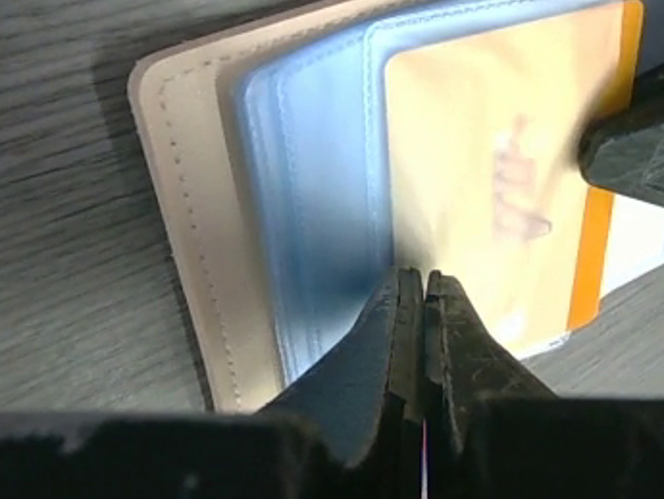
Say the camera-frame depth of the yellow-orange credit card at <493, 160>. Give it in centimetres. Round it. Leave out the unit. 14
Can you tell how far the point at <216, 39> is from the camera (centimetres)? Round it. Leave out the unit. 11
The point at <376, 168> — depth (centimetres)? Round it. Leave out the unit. 13
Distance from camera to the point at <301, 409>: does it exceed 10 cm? No
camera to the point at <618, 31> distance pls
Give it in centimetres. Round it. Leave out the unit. 14
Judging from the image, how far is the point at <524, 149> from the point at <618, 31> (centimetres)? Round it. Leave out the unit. 3
